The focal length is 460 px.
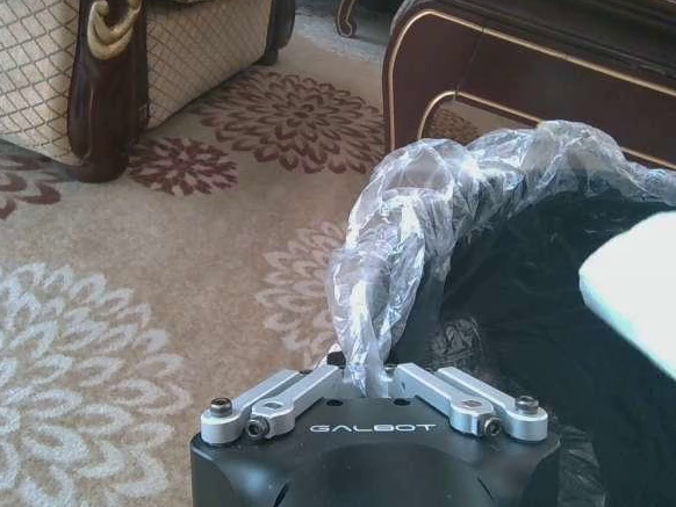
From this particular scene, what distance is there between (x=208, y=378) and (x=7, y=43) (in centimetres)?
55.9

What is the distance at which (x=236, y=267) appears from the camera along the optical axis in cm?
74.8

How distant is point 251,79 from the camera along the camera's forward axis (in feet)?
4.41

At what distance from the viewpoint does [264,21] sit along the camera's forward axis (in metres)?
1.27

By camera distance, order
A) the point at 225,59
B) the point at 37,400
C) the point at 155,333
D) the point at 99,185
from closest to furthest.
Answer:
the point at 37,400 → the point at 155,333 → the point at 99,185 → the point at 225,59

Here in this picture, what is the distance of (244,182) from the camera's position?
0.94 m

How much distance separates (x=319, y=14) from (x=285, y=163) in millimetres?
1410

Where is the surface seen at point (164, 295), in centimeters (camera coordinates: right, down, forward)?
(-25.3, 6.1, 66.7)

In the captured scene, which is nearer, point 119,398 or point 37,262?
point 119,398

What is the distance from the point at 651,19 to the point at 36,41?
814 mm

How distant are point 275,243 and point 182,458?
406mm

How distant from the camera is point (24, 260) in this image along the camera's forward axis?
651 mm

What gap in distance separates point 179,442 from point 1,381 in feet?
0.71

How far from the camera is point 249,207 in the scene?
2.891 ft

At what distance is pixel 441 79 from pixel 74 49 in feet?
1.76

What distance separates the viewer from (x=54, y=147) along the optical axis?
28.24 inches

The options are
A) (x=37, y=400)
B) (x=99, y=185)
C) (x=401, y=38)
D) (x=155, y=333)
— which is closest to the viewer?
(x=37, y=400)

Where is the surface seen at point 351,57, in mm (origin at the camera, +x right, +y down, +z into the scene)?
(51, -744, 1737)

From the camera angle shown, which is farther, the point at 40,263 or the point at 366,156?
the point at 366,156

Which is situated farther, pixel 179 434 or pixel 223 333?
pixel 223 333

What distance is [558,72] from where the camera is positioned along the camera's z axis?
2.098 ft

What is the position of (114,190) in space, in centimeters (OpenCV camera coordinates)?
(-40.1, -11.3, 81.7)

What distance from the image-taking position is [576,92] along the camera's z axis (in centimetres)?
64.9
